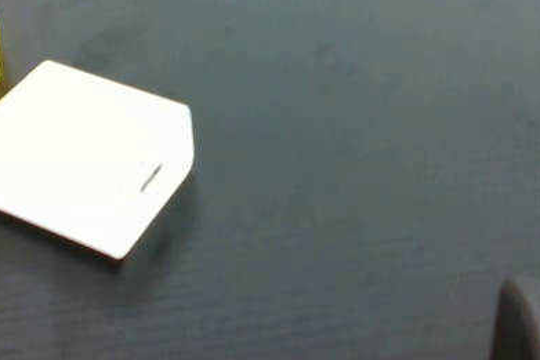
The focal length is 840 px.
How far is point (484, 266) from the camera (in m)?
0.225
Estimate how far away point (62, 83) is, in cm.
24.0
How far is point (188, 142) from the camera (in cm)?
23.9
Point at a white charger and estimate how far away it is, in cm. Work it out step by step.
Pixel: (80, 157)
Edges: (34, 225), (110, 80)
Size in pixels = √((110 − 34)² + (225 − 80)²) = 164 px
Physical size ≈ 4.6 cm
Distance = focal length × physical size ÷ size in pixels = 840 × 4.6 ÷ 164 = 23.6 cm
